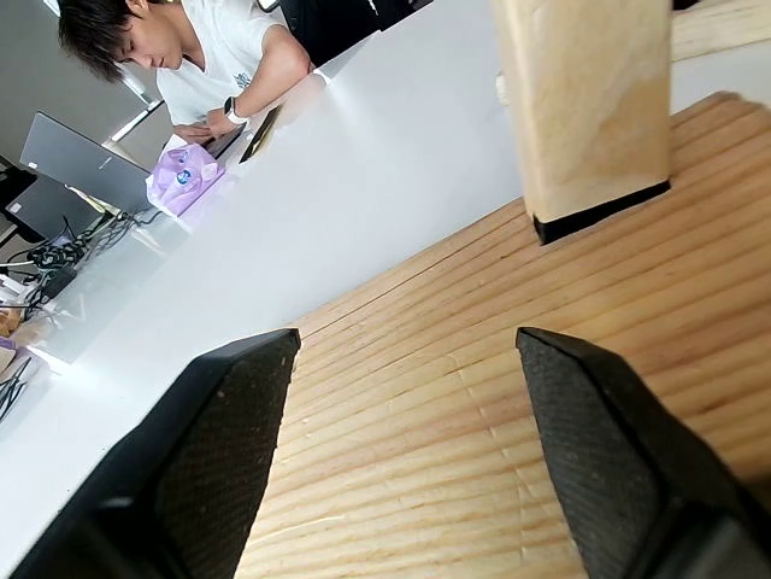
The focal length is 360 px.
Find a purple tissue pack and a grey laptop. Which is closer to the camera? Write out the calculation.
Purple tissue pack: pixel (186, 171), depth: about 59.8 cm
Grey laptop: pixel (60, 153), depth: about 69.0 cm
Compare the depths: 59.8 < 69.0
Closer: purple tissue pack
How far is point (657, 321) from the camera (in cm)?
10.6
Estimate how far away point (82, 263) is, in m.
0.929
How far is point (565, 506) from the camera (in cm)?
7.1
